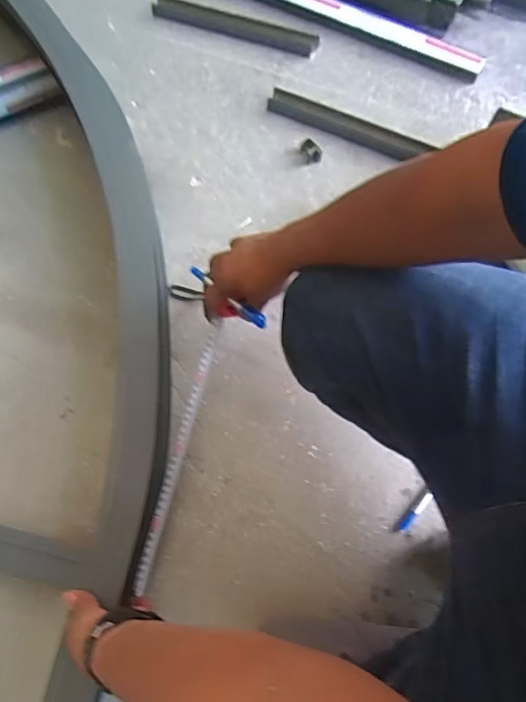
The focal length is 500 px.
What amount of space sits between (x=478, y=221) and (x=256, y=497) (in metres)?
0.429

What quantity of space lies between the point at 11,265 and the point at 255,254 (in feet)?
1.498

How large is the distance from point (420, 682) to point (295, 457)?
419 millimetres

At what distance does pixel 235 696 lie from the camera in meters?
0.220

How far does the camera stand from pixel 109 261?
2.656 ft

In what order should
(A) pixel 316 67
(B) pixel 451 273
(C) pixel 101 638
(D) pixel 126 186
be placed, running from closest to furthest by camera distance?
1. (C) pixel 101 638
2. (B) pixel 451 273
3. (D) pixel 126 186
4. (A) pixel 316 67

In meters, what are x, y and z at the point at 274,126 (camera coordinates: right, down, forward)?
(0.017, -0.382, 0.967)

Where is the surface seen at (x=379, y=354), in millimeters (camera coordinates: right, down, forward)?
(103, 8, 465)

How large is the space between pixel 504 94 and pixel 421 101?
0.151 meters

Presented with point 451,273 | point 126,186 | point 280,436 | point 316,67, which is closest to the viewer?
point 451,273

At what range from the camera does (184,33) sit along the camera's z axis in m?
1.051

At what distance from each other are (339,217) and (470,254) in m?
0.122

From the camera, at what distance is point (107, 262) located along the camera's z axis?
31.86 inches

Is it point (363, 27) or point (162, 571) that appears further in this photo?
point (363, 27)

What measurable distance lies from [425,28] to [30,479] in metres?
1.050

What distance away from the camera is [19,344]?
0.765m

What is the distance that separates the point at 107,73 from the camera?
972 millimetres

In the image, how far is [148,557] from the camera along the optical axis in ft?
1.918

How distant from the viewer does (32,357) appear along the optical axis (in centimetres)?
75.5

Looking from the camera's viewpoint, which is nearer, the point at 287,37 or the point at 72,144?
the point at 72,144

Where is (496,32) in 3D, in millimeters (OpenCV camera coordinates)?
(429, -574, 1076)

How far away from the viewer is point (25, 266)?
821 mm

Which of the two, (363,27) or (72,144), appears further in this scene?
(363,27)
